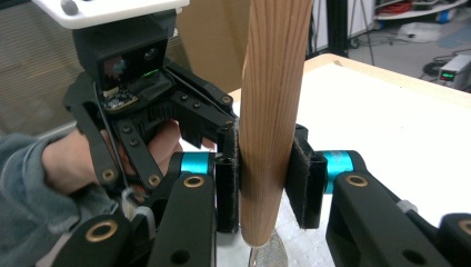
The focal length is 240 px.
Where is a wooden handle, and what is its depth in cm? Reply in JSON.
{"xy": [279, 23], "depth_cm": 6.3}
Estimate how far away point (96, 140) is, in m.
0.13
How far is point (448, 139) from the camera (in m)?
0.32
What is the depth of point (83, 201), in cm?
25.9
